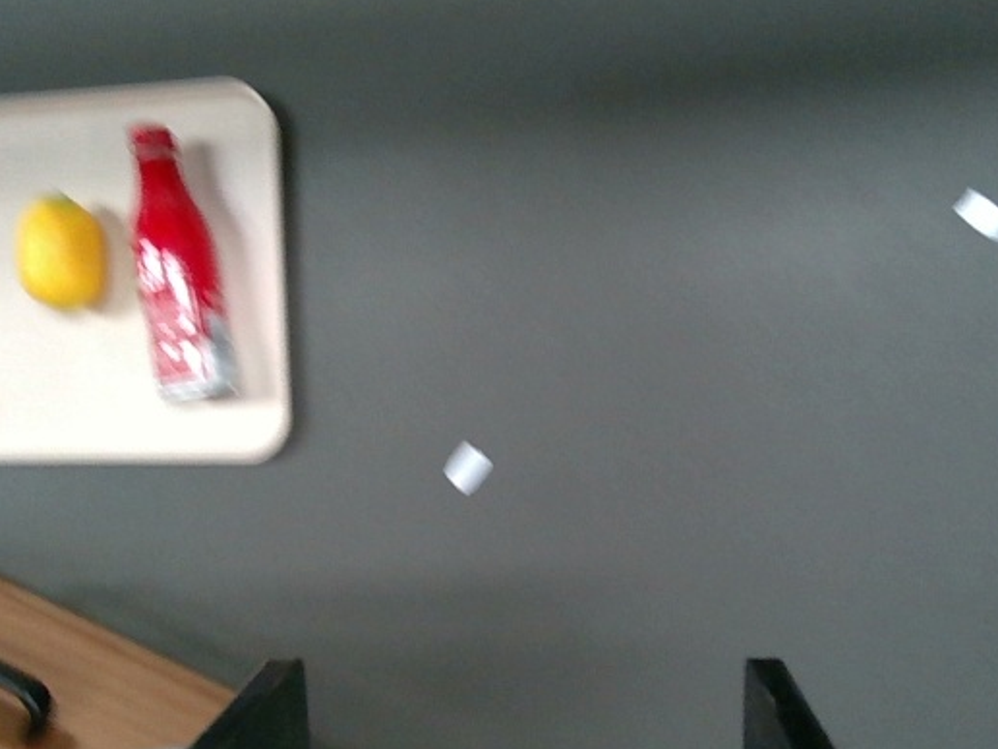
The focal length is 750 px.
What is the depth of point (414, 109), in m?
0.520
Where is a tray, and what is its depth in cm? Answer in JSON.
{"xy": [113, 407], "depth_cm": 55.6}
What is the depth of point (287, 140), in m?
0.532
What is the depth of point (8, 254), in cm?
55.8
